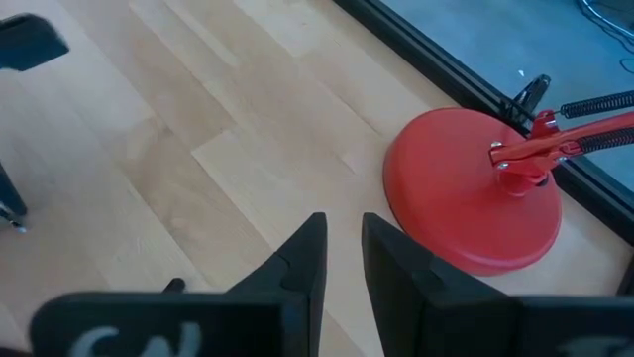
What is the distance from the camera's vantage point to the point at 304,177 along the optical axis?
0.866 ft

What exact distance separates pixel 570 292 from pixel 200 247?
0.944ft

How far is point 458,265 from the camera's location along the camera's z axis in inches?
9.41

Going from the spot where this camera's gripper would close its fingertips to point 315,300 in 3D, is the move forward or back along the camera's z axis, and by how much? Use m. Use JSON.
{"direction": "back", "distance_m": 0.035}

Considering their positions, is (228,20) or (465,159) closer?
(465,159)

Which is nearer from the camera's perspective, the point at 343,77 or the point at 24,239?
the point at 24,239

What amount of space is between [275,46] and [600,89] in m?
2.17

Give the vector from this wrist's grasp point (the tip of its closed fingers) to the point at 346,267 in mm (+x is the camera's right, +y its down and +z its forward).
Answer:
(10, 46, 126)

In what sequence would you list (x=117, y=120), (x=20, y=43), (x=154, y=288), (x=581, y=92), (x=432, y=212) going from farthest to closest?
1. (x=581, y=92)
2. (x=117, y=120)
3. (x=432, y=212)
4. (x=154, y=288)
5. (x=20, y=43)

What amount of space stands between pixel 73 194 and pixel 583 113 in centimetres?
34.5

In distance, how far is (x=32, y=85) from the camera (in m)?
0.26

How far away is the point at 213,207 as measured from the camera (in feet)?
0.78

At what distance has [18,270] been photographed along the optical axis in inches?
7.84

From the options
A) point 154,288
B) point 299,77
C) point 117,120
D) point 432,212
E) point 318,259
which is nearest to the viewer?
point 318,259

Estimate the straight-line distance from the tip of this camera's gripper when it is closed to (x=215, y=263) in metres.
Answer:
0.14

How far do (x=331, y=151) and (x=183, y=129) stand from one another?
4.92 inches

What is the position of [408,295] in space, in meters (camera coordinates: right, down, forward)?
(0.020, 0.025, 0.069)

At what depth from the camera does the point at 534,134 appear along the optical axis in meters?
0.21

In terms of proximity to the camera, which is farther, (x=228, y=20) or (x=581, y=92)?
(x=581, y=92)

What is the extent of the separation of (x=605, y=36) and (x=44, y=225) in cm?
283.6

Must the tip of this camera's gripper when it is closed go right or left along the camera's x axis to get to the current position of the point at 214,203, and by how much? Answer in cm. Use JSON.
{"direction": "left", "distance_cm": 8.8}

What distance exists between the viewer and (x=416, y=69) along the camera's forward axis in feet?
1.14

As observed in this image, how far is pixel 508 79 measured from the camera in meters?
1.65

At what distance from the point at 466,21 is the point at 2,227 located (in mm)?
2133

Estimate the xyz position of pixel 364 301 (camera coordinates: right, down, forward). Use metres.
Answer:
(0.033, 0.087, 0.226)

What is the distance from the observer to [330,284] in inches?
8.95

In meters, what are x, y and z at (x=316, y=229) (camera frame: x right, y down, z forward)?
(0.000, 0.014, 0.090)
